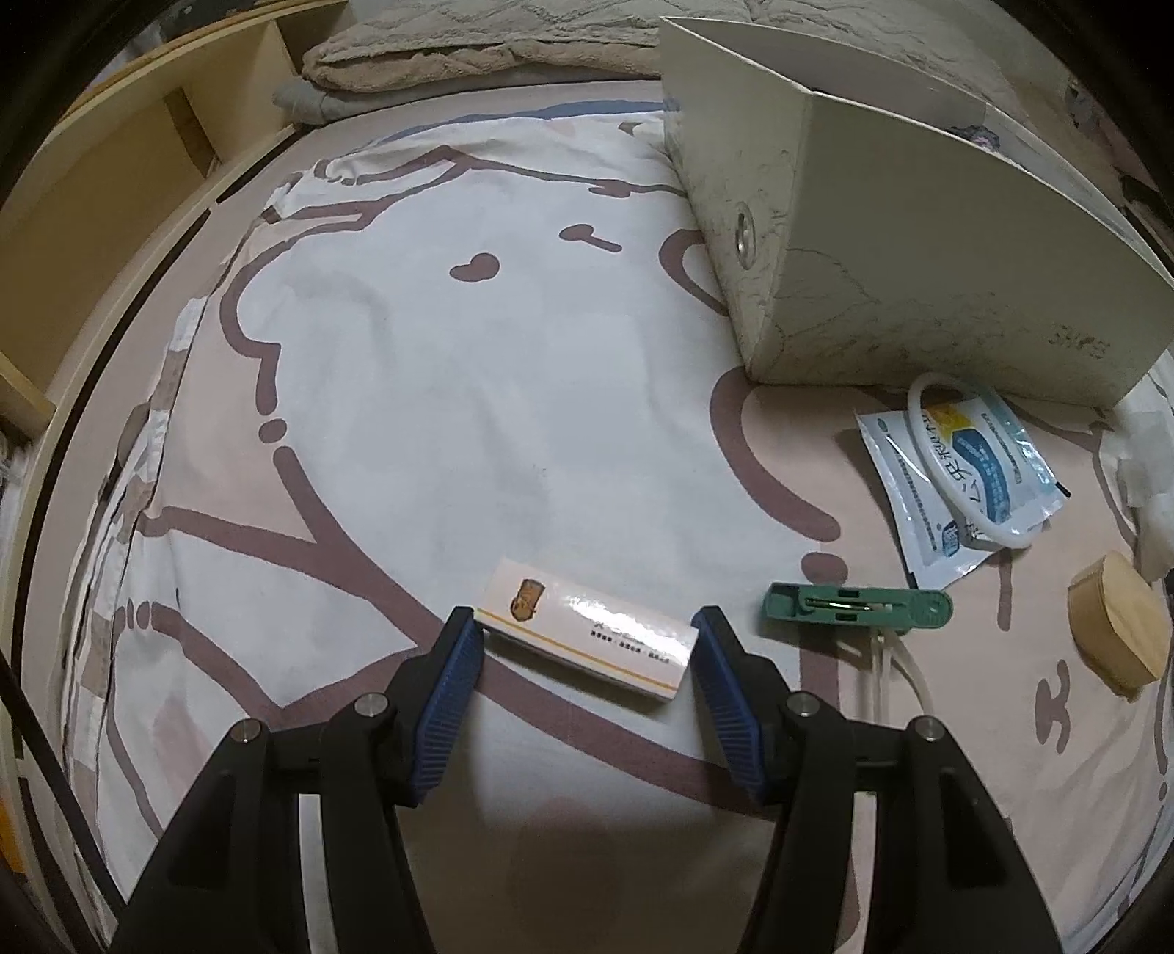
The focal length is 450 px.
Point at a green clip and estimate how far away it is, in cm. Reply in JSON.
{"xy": [855, 609], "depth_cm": 10.0}
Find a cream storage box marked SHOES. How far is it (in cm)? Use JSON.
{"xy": [916, 257], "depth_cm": 9.5}
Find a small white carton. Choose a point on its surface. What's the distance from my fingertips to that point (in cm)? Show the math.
Where the fingertips would meet: at (579, 617), depth ~ 13.1 cm
Small white carton: at (582, 635), depth ~ 10.9 cm
Forward = object depth - fingertip depth = 10.9 - 13.1 = -2.2 cm
Right of the fingertips ~ 0.1 cm
Down from the fingertips ~ -0.1 cm
Total distance = sqrt(forward**2 + right**2 + down**2) = sqrt((-2.2)**2 + 0.1**2 + (-0.1)**2) = 2.2 cm
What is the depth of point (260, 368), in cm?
17.4
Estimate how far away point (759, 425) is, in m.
0.149
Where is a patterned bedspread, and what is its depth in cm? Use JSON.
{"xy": [439, 382], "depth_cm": 16.8}
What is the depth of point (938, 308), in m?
0.110
